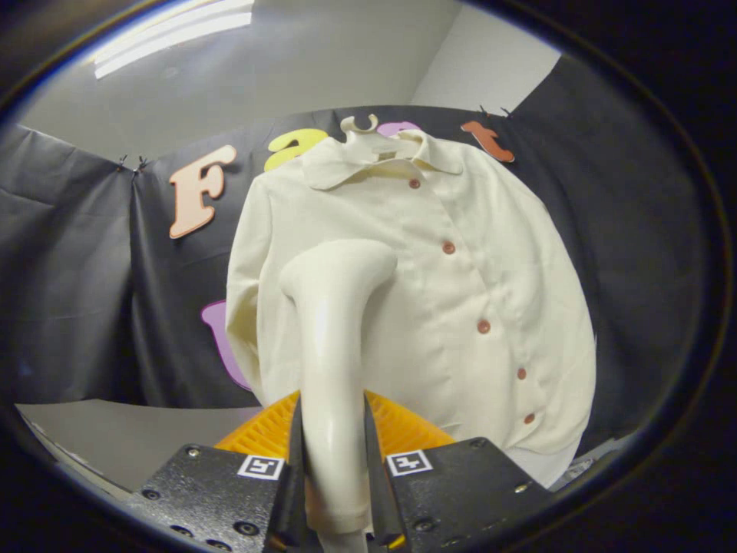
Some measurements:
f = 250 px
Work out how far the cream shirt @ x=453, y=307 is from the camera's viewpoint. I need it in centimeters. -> 23.9
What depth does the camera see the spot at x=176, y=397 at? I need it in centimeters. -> 43.7
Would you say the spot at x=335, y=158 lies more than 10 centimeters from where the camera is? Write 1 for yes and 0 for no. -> 1
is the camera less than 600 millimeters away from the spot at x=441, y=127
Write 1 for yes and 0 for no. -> 0
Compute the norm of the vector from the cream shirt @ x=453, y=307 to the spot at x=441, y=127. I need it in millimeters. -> 948
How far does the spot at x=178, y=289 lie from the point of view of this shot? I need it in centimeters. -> 52.7
